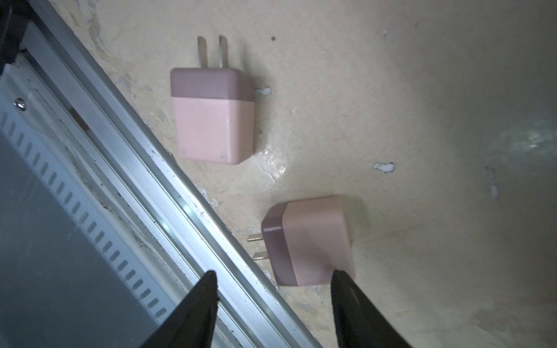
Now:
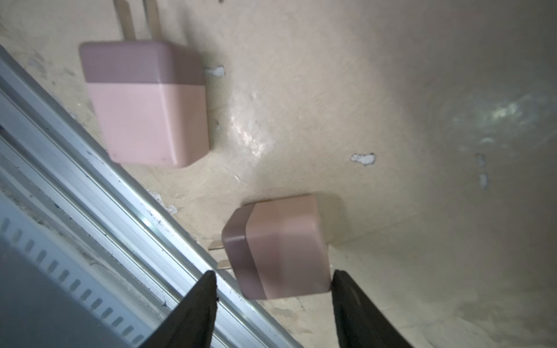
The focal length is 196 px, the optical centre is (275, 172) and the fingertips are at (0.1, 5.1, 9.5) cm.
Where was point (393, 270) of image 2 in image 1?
[410, 272]
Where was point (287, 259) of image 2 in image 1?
[316, 249]
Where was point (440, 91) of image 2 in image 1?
[453, 113]
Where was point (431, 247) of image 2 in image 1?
[446, 252]
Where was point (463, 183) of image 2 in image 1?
[475, 193]
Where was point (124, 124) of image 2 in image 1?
[194, 128]
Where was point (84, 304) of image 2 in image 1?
[127, 283]
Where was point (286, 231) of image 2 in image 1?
[316, 224]
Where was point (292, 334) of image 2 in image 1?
[311, 330]
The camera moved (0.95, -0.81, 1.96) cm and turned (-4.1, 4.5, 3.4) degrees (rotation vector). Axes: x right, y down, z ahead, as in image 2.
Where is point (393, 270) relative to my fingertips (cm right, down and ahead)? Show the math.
Match in image 1: (410, 272)
Lens distortion: small
With the camera's turn undone = (410, 272) rotated by (4.1, -4.5, -3.4) degrees = (390, 244)
Shift in y = 244 − 270 = -26 px
Pixels from centre = 244 − 172 = 72 px
Depth = (focal length × move down − pixels from centre × move ahead) ÷ shift = (196 × (-0.81) − 72 × 1.96) ÷ (-26) = (-158.76 − 141.12) ÷ (-26) = -299.88 ÷ (-26) = 11.5 cm
Right of the camera ≈ 7.0 cm
Down from the camera ≈ 5.4 cm
From the fingertips = (right, down, depth) − fingertips = (7.0, 5.4, 11.5) − (0.1, 5.1, 9.5) = (6.9, 0.3, 2.0) cm
Between the fingers? no
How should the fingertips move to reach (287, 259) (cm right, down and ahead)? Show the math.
Match in image 1: (316, 249)
Lens distortion: small
With the camera's turn undone = (316, 249) rotated by (4.1, -4.5, -3.4) degrees = (303, 230)
Shift in y = 230 − 259 = -29 px
Pixels from centre = 230 − 172 = 58 px
Depth = (focal length × move down − pixels from centre × move ahead) ÷ shift = (196 × (-0.81) − 58 × 1.96) ÷ (-29) = (-158.76 − 113.68) ÷ (-29) = -272.44 ÷ (-29) = 9.4 cm
Right of the camera ≈ 0.6 cm
Down from the camera ≈ 3.9 cm
From the fingertips = (right, down, depth) − fingertips = (0.6, 3.9, 9.4) − (0.1, 5.1, 9.5) = (0.5, -1.2, -0.1) cm
Between the fingers? maybe
